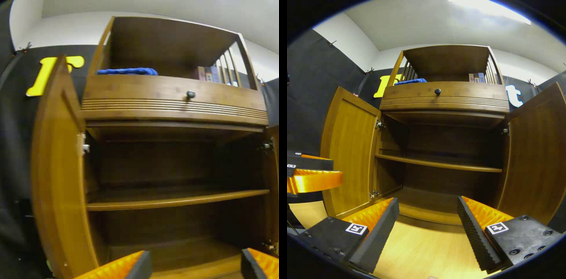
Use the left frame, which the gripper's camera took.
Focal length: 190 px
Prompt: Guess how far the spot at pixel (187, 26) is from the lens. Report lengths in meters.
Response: 0.665 m

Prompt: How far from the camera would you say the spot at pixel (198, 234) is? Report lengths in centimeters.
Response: 69.0 cm

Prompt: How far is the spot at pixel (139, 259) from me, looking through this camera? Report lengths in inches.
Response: 4.4 in

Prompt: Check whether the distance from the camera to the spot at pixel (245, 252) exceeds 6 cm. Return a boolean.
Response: True

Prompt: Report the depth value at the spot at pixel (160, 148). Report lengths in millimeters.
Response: 765 mm

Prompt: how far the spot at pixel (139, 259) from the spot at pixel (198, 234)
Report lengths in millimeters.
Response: 735 mm

